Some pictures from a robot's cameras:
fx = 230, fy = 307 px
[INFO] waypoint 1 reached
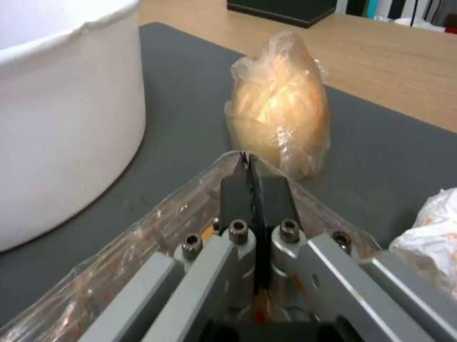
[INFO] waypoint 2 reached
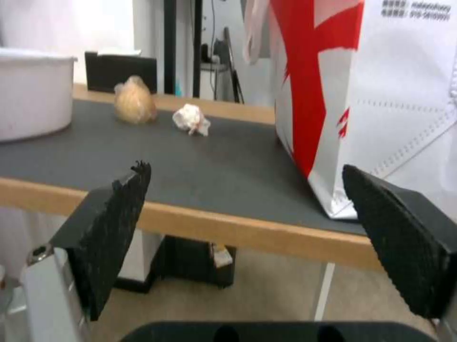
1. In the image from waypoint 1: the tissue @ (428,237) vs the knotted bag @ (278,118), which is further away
the knotted bag
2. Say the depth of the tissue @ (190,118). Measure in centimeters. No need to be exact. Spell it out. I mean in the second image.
forty-five centimetres
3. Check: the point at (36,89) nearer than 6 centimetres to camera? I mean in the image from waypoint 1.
no
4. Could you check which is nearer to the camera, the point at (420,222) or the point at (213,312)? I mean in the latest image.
the point at (420,222)
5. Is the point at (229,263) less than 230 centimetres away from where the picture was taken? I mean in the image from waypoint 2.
yes
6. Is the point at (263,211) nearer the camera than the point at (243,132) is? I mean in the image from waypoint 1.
yes
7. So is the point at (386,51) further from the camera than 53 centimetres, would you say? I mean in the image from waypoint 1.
no
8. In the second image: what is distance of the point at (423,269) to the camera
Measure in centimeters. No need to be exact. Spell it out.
seven centimetres
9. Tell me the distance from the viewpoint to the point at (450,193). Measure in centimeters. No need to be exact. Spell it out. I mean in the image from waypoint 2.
twenty-four centimetres
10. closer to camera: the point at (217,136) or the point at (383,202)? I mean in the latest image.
the point at (383,202)
